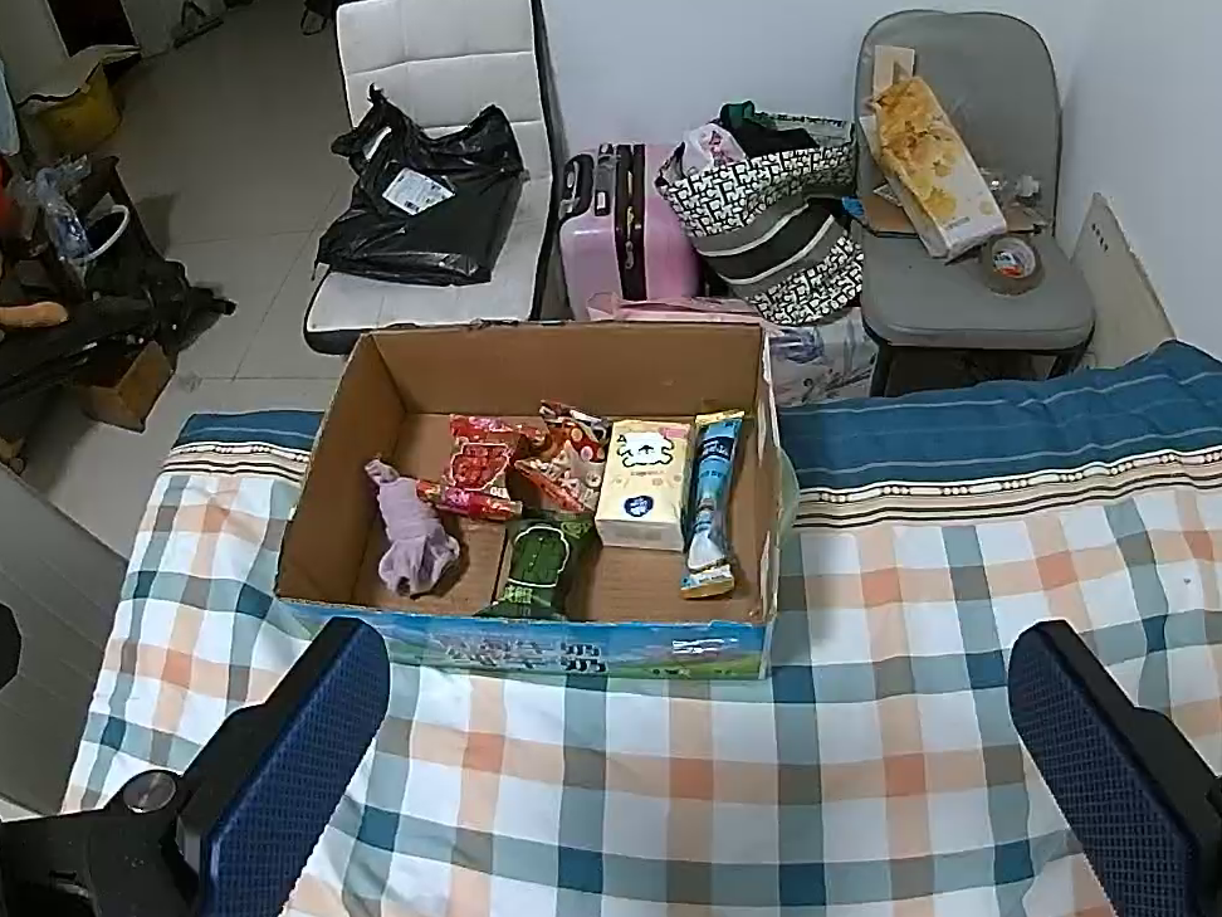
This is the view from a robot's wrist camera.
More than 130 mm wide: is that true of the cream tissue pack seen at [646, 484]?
No
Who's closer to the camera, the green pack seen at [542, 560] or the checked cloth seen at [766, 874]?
The checked cloth
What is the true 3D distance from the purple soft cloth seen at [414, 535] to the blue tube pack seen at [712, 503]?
226 mm
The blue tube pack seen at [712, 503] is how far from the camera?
578 mm
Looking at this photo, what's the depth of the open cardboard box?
535 mm
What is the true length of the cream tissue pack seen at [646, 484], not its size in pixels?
100 mm
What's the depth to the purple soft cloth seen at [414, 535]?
551 mm
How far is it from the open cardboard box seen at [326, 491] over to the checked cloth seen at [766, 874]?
412 mm
